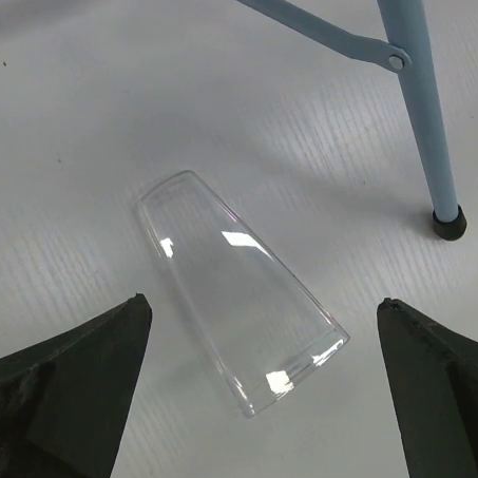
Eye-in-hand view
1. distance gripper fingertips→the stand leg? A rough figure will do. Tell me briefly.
Right now, the stand leg is 11cm from the gripper tips.
